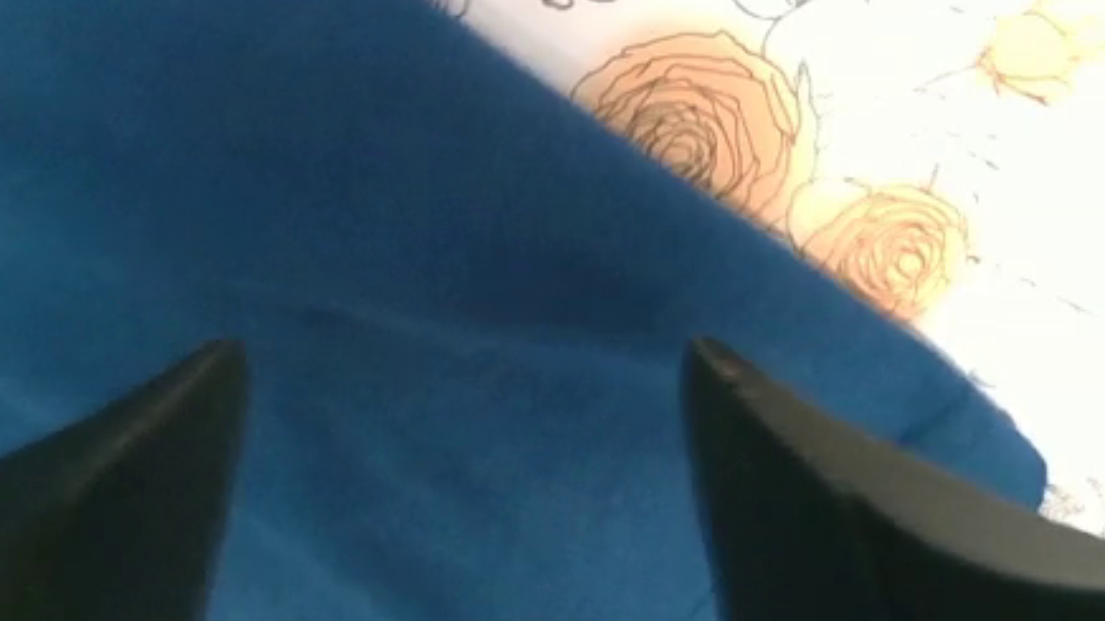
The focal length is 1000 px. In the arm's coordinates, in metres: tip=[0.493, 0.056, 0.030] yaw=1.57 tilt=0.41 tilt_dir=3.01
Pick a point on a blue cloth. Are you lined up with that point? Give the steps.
Blue cloth: pixel (39, 110)
Spot straight below the gripper: (456, 311)
Error right in the picture ≈ -0.059 m
Error up in the picture ≈ 0.036 m
Picture right, in the arm's axes = (cos(yaw), sin(yaw)) = (cos(1.57), sin(1.57)) = (0.001, 1.000)
Picture up, in the arm's axes = (-sin(yaw), cos(yaw)) = (-1.000, 0.001)
Move = error right × picture right + error up × picture up = -0.059 × (0.001, 1.000) + 0.036 × (-1.000, 0.001) = (-0.036, -0.059) m
New position = tip + move = (0.493, 0.056) + (-0.036, -0.059) = (0.457, -0.003) m
Length of the move = √((-0.036)² + (-0.059)²) = 0.069 m
Lined up (within 0.02 m)? 0.069 ≥ 0.02, so no
